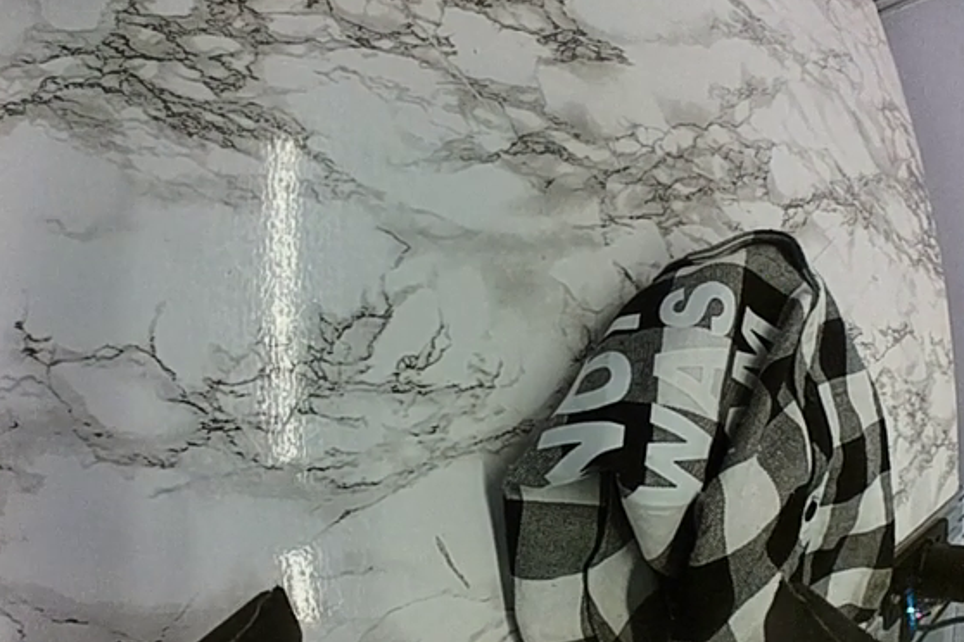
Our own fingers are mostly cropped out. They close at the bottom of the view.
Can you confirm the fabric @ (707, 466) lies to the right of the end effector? yes
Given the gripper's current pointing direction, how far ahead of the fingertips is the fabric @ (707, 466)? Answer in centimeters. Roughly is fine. Approximately 13 cm.
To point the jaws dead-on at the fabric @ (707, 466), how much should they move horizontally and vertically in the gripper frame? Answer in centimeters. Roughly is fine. Right by 8 cm, down by 7 cm.
